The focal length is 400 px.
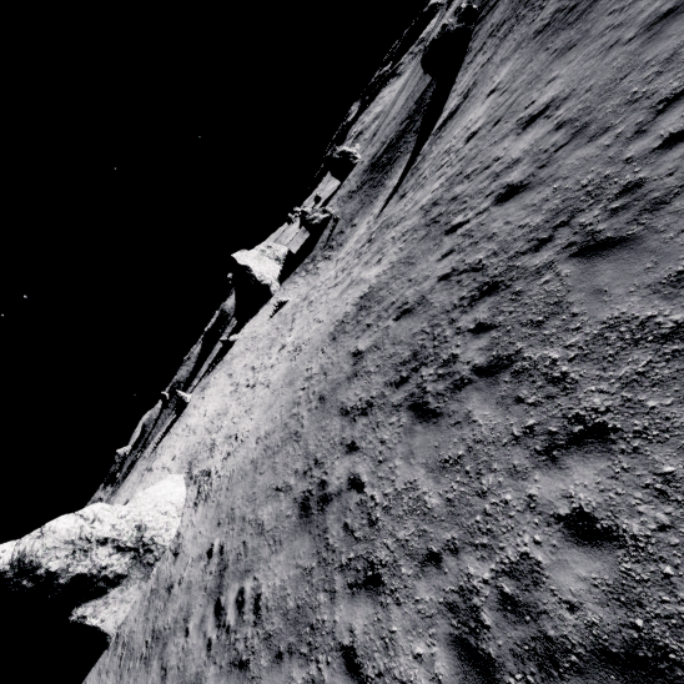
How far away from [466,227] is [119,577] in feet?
60.9

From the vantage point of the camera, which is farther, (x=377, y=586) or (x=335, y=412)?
(x=335, y=412)

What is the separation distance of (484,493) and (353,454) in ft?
13.5

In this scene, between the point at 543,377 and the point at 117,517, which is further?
the point at 117,517

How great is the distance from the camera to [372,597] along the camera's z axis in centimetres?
642

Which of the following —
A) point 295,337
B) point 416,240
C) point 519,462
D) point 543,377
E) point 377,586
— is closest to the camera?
point 519,462

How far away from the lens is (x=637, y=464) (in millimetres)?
4134

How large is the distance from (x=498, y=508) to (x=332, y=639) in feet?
12.1

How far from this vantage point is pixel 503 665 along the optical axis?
4291 mm

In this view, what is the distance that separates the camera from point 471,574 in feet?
16.9

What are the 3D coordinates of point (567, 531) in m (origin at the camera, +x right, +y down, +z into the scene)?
(2.46, 2.05, 4.41)

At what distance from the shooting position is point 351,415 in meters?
10.7

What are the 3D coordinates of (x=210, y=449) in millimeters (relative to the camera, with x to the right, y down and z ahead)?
(-7434, 6062, 22980)

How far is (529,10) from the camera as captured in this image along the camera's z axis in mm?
18744

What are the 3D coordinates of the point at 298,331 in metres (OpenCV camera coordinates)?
(-2.77, -0.75, 26.07)

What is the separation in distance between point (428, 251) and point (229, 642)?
11.6 meters

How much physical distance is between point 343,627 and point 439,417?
12.2 feet

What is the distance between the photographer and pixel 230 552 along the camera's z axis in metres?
12.2

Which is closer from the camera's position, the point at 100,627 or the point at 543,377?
the point at 543,377

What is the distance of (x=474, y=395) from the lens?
686cm

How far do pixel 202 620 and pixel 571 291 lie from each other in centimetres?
1211

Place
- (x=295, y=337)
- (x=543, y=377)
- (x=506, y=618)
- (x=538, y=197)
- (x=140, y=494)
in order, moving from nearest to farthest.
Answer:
1. (x=506, y=618)
2. (x=543, y=377)
3. (x=538, y=197)
4. (x=140, y=494)
5. (x=295, y=337)

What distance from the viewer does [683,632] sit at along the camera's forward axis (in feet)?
10.7
